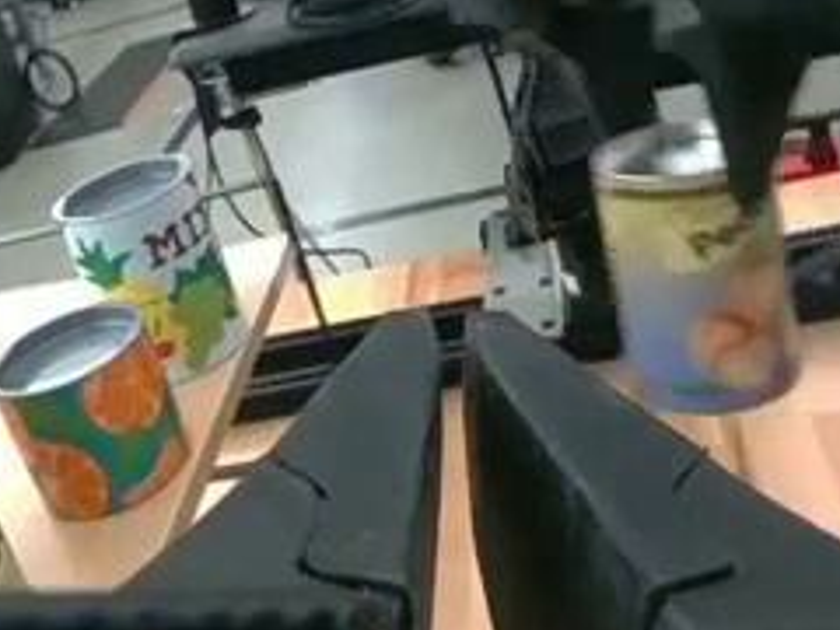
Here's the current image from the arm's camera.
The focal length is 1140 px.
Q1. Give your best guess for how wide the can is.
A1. 6.5 cm

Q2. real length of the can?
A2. 11.5 cm

